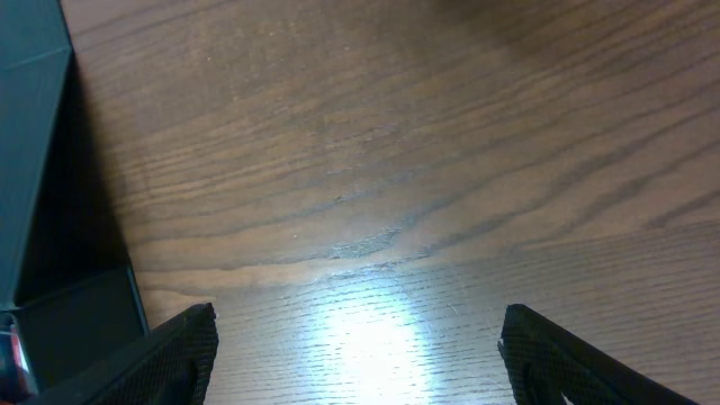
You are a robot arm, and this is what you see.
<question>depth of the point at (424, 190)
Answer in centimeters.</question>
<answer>22.6</answer>
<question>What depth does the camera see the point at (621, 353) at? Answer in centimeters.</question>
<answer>21.6</answer>
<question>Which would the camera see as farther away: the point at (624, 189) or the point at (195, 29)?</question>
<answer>point at (195, 29)</answer>
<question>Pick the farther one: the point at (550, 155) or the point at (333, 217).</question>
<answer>point at (333, 217)</answer>
